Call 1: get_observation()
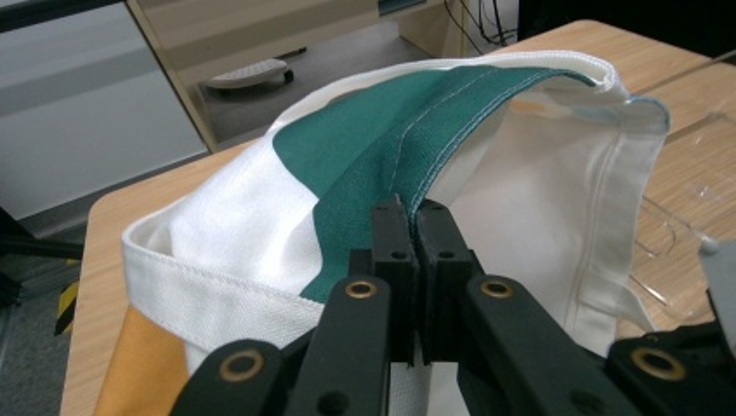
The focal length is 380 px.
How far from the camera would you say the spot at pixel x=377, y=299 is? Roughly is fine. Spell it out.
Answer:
Sixty-eight millimetres
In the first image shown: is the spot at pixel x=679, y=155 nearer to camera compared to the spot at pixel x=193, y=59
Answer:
Yes
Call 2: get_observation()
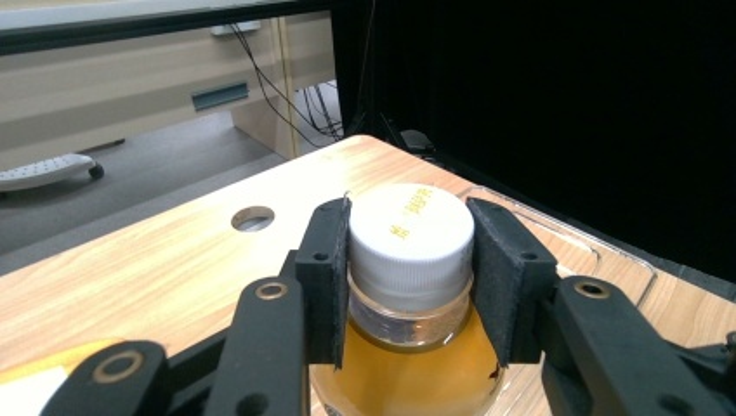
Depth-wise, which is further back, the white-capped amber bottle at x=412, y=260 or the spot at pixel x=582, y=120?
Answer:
The spot at pixel x=582, y=120
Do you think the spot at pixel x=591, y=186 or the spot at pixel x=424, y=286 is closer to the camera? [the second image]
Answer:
The spot at pixel x=424, y=286
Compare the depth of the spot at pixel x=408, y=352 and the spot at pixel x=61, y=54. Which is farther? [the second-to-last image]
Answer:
The spot at pixel x=61, y=54
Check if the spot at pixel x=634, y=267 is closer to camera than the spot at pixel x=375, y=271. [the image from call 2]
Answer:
No
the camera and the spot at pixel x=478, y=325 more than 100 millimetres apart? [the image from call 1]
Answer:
No
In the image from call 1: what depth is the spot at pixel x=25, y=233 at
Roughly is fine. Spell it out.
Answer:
One thousand one hundred twenty millimetres
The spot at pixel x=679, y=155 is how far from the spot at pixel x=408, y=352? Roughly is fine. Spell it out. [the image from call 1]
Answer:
Four hundred forty-two millimetres
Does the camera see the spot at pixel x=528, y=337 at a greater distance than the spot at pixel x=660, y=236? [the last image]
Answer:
No
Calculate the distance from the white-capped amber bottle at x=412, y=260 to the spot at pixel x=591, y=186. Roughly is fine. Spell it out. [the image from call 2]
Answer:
One thousand two hundred thirty-eight millimetres
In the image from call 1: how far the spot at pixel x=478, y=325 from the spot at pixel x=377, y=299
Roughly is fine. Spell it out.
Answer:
Eighteen millimetres
